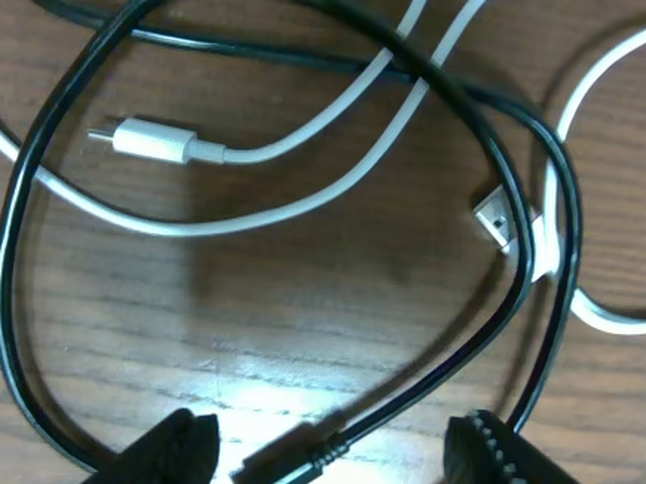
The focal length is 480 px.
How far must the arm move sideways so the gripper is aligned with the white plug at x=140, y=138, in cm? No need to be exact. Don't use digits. Left: four centimetres.
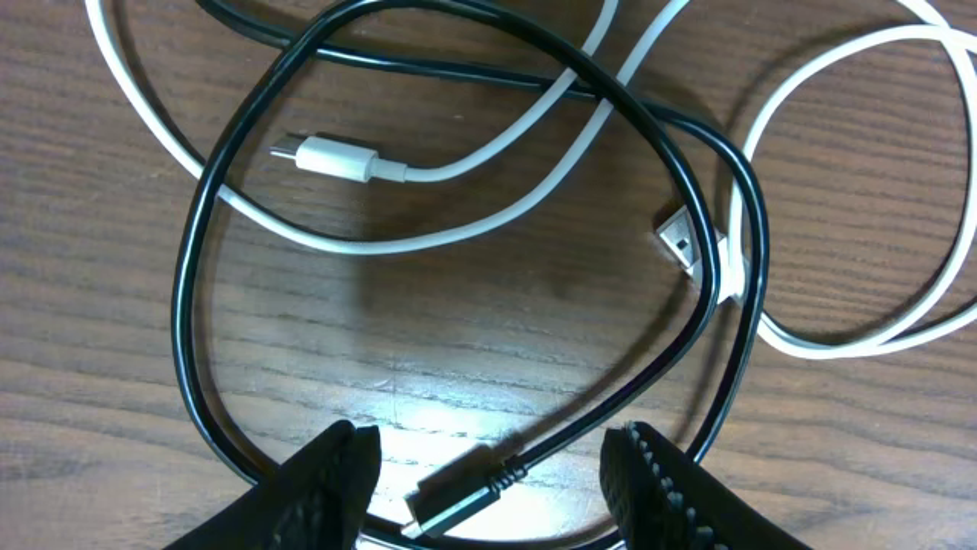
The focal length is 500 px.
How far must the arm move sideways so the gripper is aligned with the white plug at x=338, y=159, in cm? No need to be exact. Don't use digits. Left: four centimetres.
